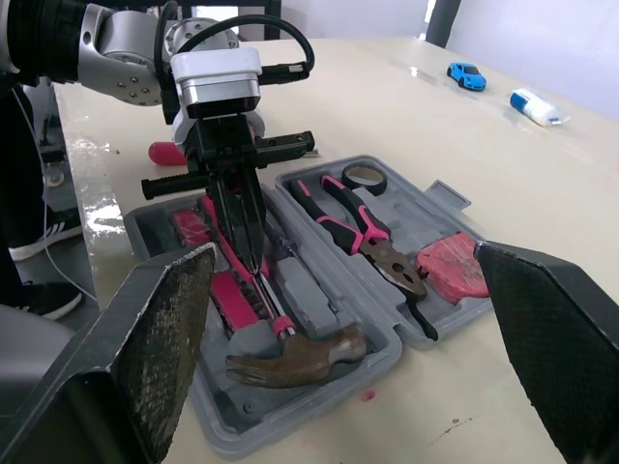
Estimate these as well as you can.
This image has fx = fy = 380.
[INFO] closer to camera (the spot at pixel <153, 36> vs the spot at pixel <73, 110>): The spot at pixel <153, 36>.
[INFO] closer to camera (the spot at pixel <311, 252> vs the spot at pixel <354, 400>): The spot at pixel <354, 400>.
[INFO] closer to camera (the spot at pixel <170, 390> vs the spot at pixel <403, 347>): The spot at pixel <170, 390>.
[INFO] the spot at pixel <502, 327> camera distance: 9.1 centimetres.
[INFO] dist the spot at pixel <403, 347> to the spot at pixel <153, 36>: 28.2 centimetres.
